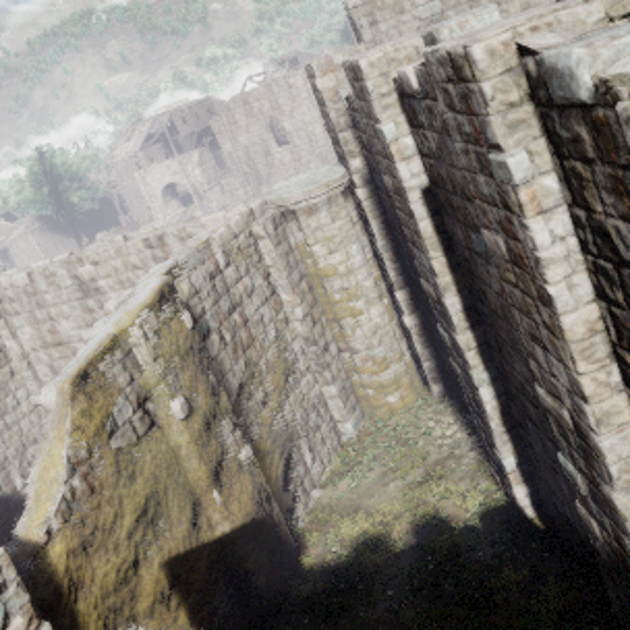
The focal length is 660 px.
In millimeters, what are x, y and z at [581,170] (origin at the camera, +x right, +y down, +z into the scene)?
(2245, -1231, 5464)

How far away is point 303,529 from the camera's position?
14827 millimetres

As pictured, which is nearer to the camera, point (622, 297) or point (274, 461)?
point (622, 297)

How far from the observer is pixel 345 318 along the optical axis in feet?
53.4

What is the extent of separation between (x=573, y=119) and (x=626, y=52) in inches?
26.4

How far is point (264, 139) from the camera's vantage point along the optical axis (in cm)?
5863

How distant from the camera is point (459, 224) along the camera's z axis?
31.5ft

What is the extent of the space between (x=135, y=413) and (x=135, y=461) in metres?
0.71

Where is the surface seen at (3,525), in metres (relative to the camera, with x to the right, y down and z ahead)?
(-8.66, 5.64, 19.67)

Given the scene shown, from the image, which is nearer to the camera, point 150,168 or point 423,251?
point 423,251

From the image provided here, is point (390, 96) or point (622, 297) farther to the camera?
point (390, 96)

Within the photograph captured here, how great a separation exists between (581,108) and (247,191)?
56.1 metres

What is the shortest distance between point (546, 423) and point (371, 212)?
694 cm

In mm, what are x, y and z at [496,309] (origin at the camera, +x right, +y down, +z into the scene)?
(2612, -132, 9685)

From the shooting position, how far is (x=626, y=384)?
6581mm

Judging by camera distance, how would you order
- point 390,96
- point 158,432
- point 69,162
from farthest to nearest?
1. point 69,162
2. point 158,432
3. point 390,96

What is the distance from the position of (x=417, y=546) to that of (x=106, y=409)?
6229mm

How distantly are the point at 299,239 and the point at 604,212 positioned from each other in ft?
35.4

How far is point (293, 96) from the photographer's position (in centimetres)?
5510

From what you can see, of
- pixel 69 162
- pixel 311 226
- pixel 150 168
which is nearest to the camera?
pixel 311 226

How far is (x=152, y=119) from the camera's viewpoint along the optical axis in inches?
2955

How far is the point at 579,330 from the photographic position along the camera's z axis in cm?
640

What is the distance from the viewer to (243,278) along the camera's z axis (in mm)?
14371
